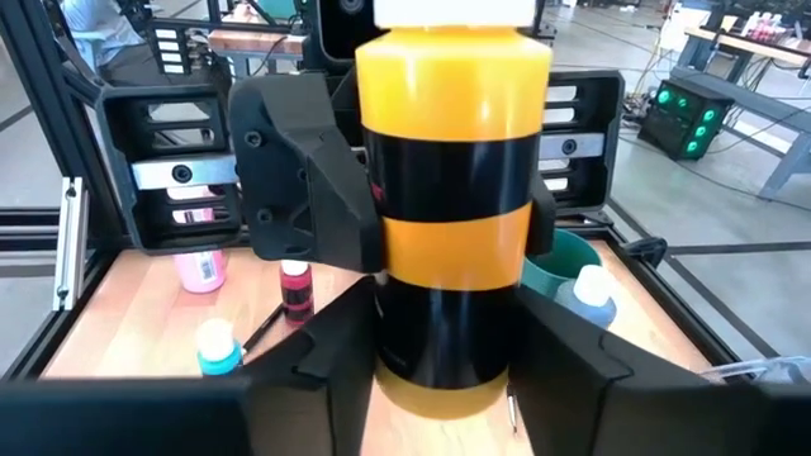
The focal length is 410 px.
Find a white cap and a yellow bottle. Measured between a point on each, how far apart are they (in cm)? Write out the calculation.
White cap: pixel (596, 280), depth ≈ 33.4 cm
Yellow bottle: pixel (451, 71), depth ≈ 6.3 cm
Difference in the image plane ≈ 16.5 cm
Depth difference = 33.4 − 6.3 = 27.1 cm
Distance = √(difference in the image plane² + depth difference²) = √(16.5² + 27.1²) = 31.7 cm
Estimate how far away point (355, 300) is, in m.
0.088
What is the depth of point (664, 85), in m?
3.216
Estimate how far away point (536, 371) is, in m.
0.084
